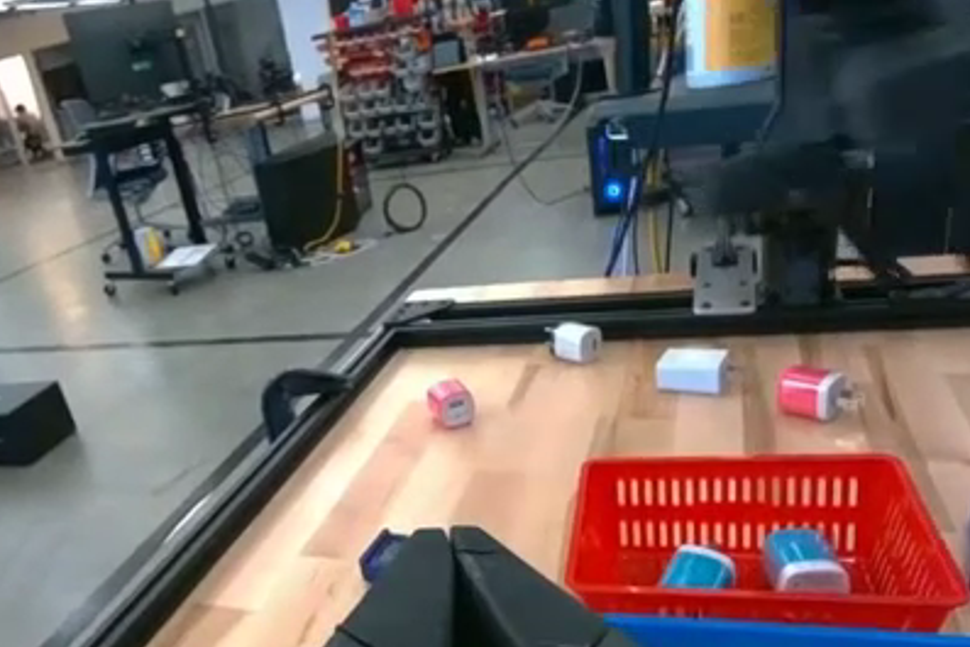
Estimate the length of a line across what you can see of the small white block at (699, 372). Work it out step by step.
True span ≈ 4.9 cm
Edges: (656, 372), (724, 372)
Apparent span = 724 - 656 = 68 px
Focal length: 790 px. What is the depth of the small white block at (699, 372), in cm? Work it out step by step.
Distance from the camera = focal length · true span / apparent span = 790 · 4.9 / 68 = 56.9 cm
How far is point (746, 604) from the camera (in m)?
0.322
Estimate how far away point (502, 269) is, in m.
3.521
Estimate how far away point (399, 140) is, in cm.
504.2
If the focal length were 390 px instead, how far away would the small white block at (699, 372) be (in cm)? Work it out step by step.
Distance from the camera = focal length · true span / apparent span = 390 · 4.9 / 68 = 28.1 cm
